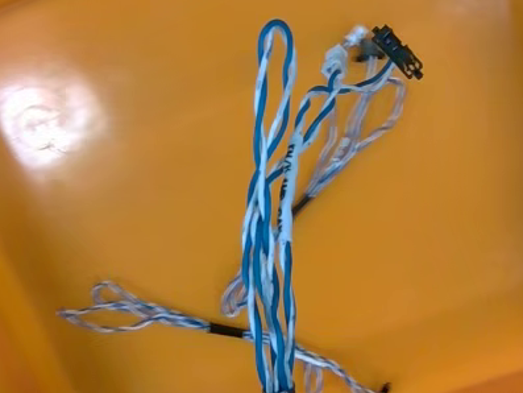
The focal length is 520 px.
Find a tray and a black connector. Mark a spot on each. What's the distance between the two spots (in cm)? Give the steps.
Tray: pixel (119, 103), depth ≈ 25.1 cm
Black connector: pixel (384, 38), depth ≈ 23.7 cm
Difference across the image ≈ 12.8 cm
Depth difference = 25.1 − 23.7 = 1.4 cm
Total distance = √(difference across the image² + depth difference²) = √(12.8² + 1.4²) = 12.9 cm
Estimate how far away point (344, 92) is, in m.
0.247
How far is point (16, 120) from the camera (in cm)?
25.4
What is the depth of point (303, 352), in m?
0.275
